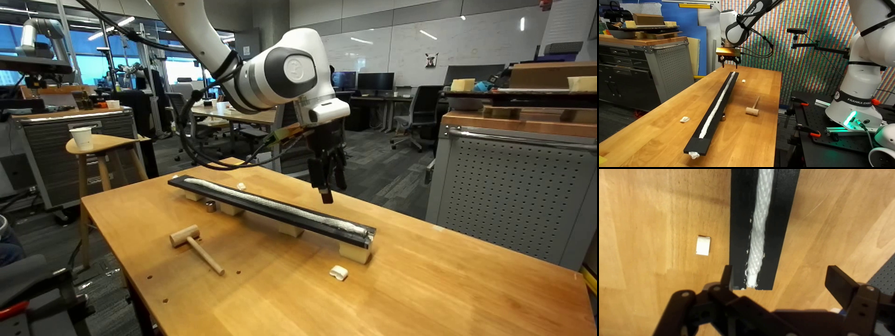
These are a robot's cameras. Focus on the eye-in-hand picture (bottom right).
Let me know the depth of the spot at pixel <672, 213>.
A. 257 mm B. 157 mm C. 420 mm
A
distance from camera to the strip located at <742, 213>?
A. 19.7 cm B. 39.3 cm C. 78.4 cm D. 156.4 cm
A
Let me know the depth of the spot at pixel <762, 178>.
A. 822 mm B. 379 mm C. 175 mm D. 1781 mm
C
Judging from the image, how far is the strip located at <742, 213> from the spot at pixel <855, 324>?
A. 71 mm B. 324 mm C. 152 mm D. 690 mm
C
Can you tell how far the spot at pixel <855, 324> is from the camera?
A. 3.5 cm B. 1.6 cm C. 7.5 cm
C
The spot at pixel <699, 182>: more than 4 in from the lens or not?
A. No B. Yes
B
